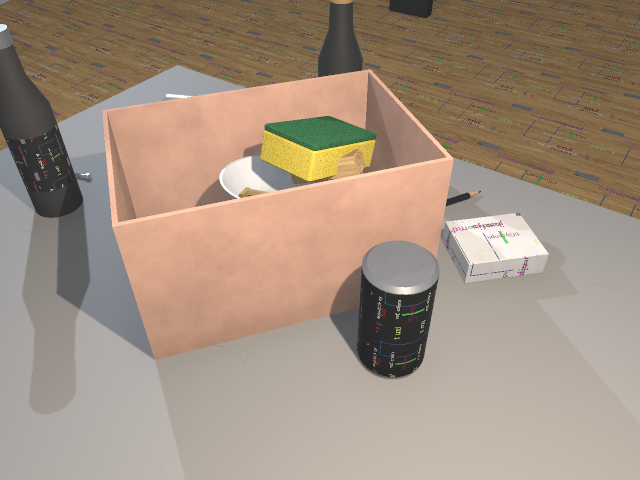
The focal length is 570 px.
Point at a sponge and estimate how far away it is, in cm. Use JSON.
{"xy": [314, 146], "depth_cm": 53.9}
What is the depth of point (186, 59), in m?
2.861
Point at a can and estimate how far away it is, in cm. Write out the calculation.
Pixel: (396, 307)
Opposite edges: (360, 304), (431, 314)
Size in the image = sqrt((431 - 360)^2 + (314 - 304)^2) = 72 px
True size ≈ 6.2 cm
Depth = focal length * true size / size in the image = 570 * 6.2 / 72 = 49.1 cm
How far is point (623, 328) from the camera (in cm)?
58.4
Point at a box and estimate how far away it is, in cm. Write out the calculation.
Pixel: (494, 247)
Opposite edges: (449, 253), (539, 241)
Size in the image = sqrt((539 - 449)^2 + (253 - 241)^2) = 91 px
True size ≈ 10.0 cm
Depth = focal length * true size / size in the image = 570 * 10.0 / 91 = 62.6 cm
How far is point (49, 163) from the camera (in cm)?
68.2
